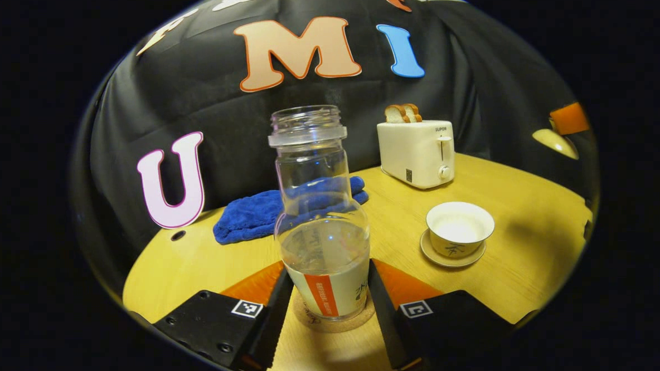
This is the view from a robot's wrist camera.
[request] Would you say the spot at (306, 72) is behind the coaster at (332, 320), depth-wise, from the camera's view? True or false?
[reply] true
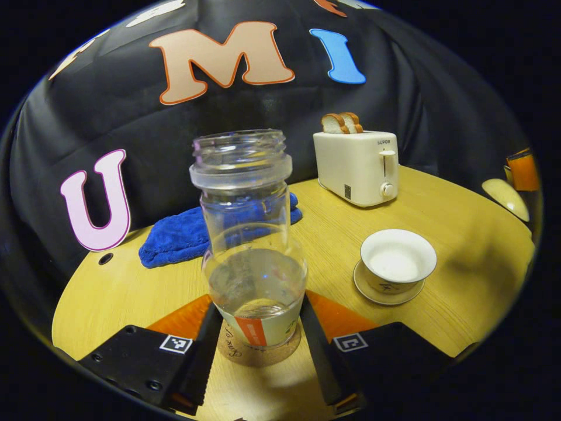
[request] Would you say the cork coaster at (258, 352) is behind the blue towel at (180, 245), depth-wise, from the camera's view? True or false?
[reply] false
